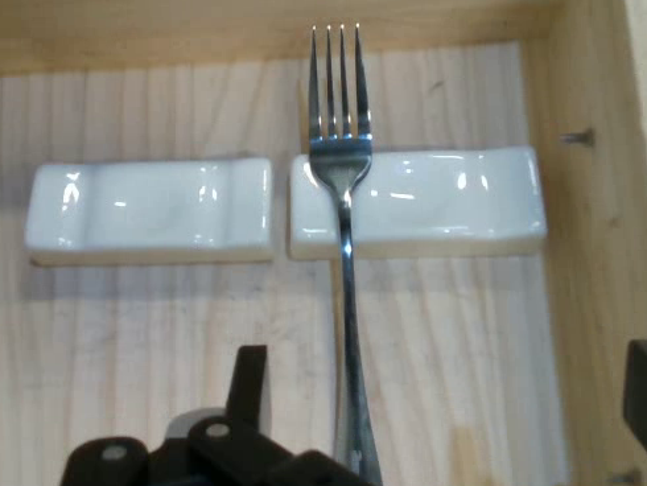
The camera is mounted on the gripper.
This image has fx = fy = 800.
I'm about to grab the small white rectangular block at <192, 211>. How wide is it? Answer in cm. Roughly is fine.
Something like 4 centimeters.

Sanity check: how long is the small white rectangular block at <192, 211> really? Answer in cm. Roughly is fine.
around 10 centimeters

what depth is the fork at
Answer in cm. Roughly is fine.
The depth is 33 centimeters.

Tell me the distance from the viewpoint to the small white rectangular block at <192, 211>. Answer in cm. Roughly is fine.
It's about 33 centimeters away.

